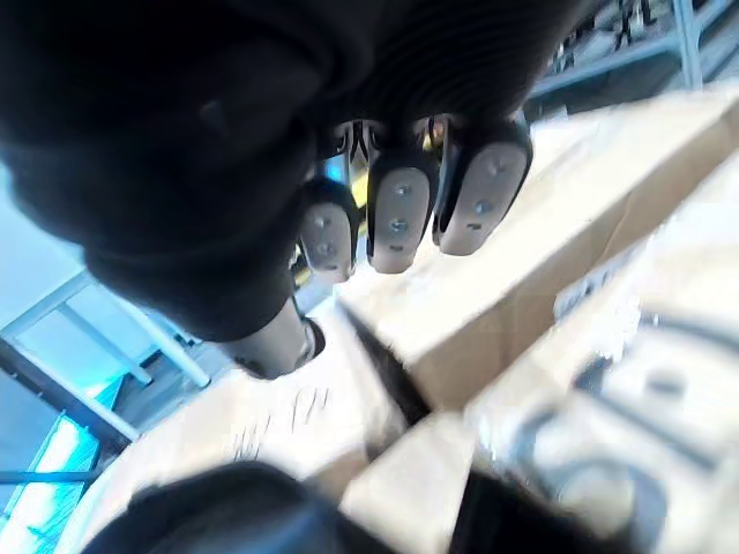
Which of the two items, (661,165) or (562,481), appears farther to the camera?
(661,165)

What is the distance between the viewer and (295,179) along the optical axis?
0.216 ft

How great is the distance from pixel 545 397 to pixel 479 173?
92 mm

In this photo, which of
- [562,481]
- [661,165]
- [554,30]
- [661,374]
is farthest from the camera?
[661,165]

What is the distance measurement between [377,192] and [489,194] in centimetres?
3.1

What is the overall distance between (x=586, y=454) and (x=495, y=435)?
22 mm

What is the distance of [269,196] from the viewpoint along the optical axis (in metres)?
0.064

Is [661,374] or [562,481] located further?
[661,374]

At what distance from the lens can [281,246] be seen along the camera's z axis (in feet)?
0.243

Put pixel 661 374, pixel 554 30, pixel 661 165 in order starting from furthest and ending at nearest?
pixel 661 165
pixel 661 374
pixel 554 30

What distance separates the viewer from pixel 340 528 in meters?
0.084

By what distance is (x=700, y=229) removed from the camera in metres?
0.157

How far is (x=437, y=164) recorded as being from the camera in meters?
0.081

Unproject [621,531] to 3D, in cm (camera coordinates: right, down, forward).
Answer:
(5.3, 4.9, 7.0)

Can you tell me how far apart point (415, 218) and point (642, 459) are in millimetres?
75

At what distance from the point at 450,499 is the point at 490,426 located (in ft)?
0.082

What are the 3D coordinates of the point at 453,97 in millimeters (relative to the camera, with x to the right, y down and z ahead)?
(18, -37, 67)

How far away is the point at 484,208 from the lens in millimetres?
95

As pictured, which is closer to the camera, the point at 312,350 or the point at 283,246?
the point at 283,246

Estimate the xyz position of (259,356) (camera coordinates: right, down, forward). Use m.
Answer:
(-0.026, 0.017, 0.090)

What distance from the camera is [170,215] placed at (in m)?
0.056

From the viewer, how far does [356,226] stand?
9.5cm

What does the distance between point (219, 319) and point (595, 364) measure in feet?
0.454
